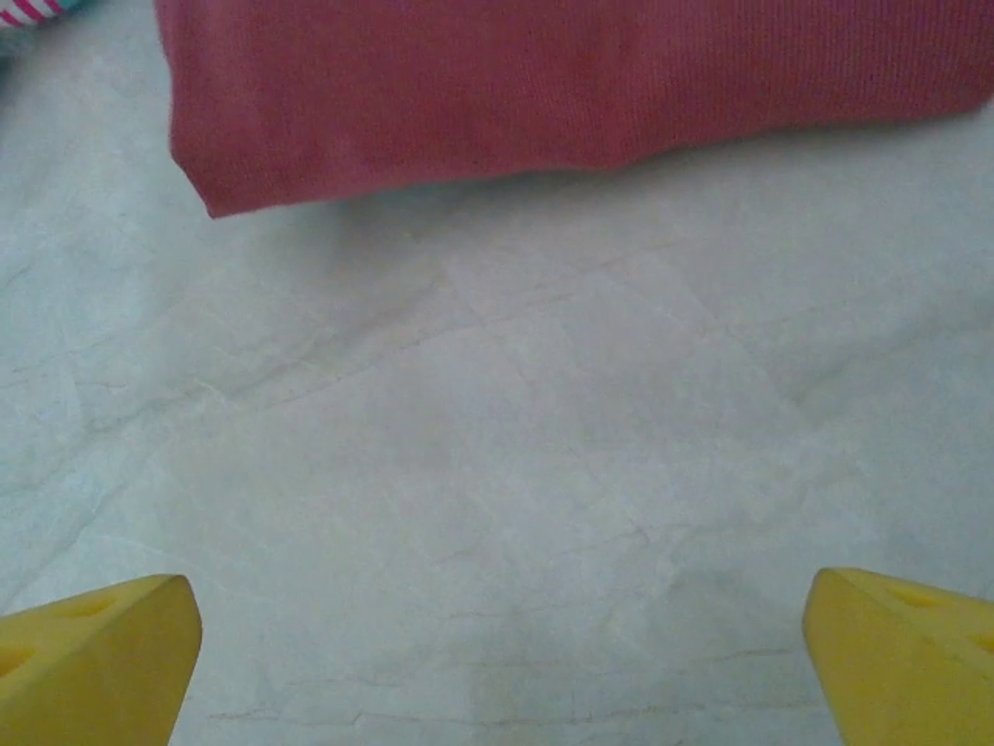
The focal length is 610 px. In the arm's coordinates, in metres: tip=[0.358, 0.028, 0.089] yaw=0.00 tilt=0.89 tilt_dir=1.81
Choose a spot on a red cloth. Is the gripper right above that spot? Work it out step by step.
Red cloth: at (308, 100)
Spot straight below the gripper: (581, 615)
Gap right in the picture ≈ -0.059 m
Gap up in the picture ≈ 0.137 m
Picture right, in the arm's axes = (cos(yaw), sin(yaw)) = (cos(0.00), sin(0.00)) = (1.000, 0.000)
Picture up, in the arm's axes = (-sin(yaw), cos(yaw)) = (0.000, 1.000)
Move = gap right × picture right + gap up × picture up = -0.059 × (1.000, 0.000) + 0.137 × (0.000, 1.000) = (-0.059, 0.137) m
Target = tip + move = (0.358, 0.028) + (-0.059, 0.137) = (0.299, 0.165) m
Distance to move = √((-0.059)² + 0.137²) = 0.149 m
Lined up (within 0.02 m)? 0.149 ≥ 0.02, so no
